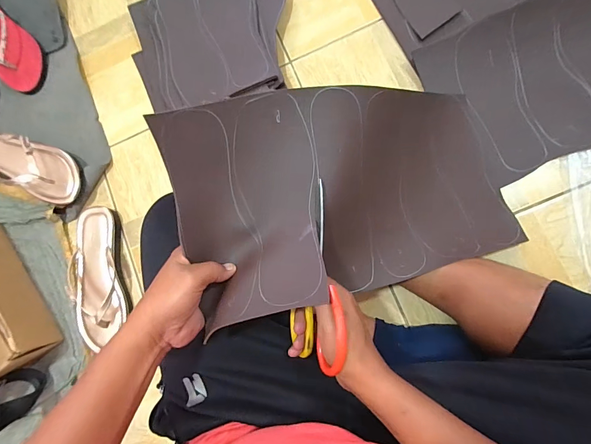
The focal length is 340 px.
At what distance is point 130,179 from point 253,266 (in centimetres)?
39.4

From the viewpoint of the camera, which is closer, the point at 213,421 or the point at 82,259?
the point at 213,421

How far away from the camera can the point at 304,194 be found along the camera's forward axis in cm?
39.0

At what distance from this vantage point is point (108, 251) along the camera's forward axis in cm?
59.6

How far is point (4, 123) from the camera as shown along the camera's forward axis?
0.686 metres

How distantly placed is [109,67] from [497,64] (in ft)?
2.328

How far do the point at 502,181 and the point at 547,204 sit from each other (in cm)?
7.5

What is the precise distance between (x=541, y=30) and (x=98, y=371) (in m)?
0.764

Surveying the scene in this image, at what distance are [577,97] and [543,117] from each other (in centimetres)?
5.6

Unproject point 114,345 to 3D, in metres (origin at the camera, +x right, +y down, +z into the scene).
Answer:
(-0.165, 0.113, 0.315)

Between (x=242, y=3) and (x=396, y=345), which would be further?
(x=242, y=3)

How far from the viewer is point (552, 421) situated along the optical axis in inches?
13.48

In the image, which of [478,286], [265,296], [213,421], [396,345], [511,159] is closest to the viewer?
[265,296]

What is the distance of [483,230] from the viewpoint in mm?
492

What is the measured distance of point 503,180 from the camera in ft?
1.742

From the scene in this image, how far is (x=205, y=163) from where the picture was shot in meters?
0.362

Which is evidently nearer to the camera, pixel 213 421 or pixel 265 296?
pixel 265 296

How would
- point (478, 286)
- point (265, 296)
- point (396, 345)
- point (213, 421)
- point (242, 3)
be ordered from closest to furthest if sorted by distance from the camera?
point (265, 296), point (213, 421), point (478, 286), point (396, 345), point (242, 3)

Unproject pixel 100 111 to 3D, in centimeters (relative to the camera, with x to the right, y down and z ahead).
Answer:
(-37.4, -21.3, 66.2)

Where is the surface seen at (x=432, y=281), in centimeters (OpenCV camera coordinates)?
(19.0, 8.2, 46.0)

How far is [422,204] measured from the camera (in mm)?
489

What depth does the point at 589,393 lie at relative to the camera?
1.125 ft

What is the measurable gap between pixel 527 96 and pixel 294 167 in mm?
436
